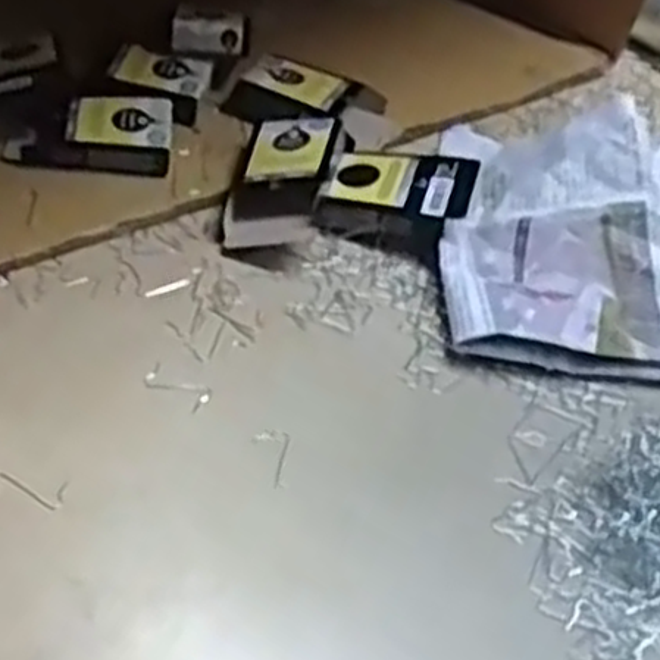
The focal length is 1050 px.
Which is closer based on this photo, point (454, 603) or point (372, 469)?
point (454, 603)

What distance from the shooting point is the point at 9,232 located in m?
0.603

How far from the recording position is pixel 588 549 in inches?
19.54

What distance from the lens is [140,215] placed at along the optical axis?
622 mm

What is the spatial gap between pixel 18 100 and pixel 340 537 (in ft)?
1.114

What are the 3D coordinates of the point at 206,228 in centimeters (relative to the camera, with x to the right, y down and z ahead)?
(-7.3, -6.0, 62.8)

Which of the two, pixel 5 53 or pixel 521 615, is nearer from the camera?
pixel 521 615

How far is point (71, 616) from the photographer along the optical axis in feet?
1.428

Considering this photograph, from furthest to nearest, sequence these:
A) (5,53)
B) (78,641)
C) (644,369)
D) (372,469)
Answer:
(5,53)
(644,369)
(372,469)
(78,641)

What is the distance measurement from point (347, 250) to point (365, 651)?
25.9 cm

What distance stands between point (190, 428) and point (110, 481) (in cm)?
5.1

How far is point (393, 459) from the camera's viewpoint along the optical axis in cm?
52.6

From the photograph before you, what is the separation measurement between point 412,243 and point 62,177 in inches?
8.34

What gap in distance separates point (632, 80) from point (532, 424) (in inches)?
14.86

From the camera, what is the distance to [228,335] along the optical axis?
0.567m

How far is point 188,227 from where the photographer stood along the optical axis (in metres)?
0.627

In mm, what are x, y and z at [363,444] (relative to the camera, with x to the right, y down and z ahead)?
(17, 58, 528)

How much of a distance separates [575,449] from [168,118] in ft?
1.018

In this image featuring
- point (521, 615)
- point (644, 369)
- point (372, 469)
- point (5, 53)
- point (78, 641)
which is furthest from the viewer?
point (5, 53)

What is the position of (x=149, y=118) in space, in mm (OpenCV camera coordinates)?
(-109, -127, 640)

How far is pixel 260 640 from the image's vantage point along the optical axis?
443 mm

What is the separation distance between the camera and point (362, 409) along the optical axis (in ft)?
1.780

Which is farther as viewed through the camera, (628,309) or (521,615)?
(628,309)
